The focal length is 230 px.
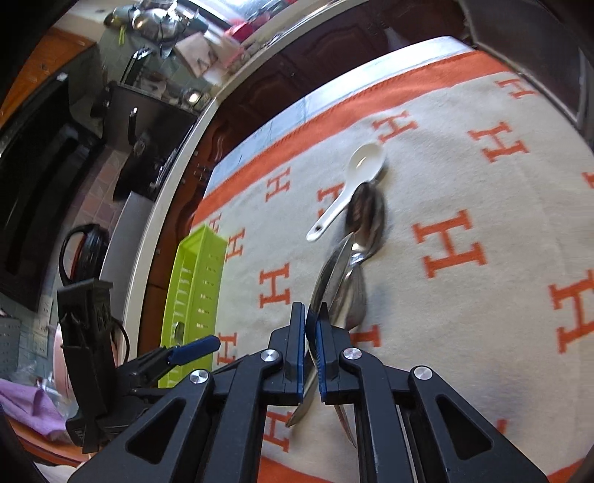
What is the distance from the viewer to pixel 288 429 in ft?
0.546

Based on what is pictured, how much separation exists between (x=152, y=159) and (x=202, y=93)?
1.599 feet

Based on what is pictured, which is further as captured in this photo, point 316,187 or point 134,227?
point 134,227

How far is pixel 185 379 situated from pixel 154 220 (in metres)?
0.587

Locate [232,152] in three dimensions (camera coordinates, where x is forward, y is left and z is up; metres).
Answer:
(0.530, 0.196, 0.268)

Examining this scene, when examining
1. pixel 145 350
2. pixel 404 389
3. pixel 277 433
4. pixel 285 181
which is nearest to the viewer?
pixel 404 389

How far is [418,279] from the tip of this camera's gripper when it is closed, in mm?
83

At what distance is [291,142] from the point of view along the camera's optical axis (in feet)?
1.104

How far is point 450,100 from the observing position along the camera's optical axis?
0.169 m

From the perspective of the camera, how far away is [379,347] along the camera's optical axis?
15.0 cm

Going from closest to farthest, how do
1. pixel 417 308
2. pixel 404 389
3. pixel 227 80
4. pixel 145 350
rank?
pixel 404 389, pixel 417 308, pixel 145 350, pixel 227 80

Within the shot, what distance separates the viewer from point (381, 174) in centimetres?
20.2

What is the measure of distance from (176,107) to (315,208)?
3.059ft

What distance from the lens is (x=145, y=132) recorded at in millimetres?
613

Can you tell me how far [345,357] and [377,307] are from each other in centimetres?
9.1

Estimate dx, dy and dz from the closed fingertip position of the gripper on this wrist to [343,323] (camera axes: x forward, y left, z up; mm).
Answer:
(27, -24, -12)

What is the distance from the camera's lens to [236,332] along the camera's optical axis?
260 millimetres

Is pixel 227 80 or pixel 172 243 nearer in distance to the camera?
pixel 172 243

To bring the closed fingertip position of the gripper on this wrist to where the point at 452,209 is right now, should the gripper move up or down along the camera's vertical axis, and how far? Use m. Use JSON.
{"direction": "up", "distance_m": 0.071}

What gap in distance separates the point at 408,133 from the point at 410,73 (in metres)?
0.140

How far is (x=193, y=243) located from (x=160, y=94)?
1040mm

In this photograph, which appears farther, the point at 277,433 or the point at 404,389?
the point at 277,433

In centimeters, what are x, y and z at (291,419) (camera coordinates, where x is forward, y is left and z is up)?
(16.4, 1.4, -14.5)

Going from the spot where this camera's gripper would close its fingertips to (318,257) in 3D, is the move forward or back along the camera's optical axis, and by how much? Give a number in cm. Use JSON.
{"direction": "forward", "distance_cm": 8.9}

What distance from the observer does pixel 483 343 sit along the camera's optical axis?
104 millimetres

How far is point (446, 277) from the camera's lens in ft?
0.448

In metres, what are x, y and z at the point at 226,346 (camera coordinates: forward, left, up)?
(0.263, 0.104, -0.116)
